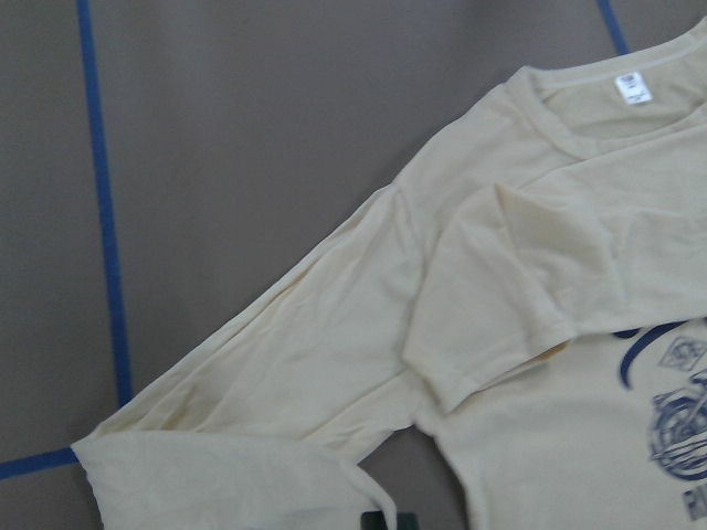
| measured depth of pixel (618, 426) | 0.333m |
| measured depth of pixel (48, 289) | 0.345m |
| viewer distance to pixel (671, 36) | 0.400m |
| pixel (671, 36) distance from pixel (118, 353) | 0.472m |
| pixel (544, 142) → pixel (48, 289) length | 0.362m |
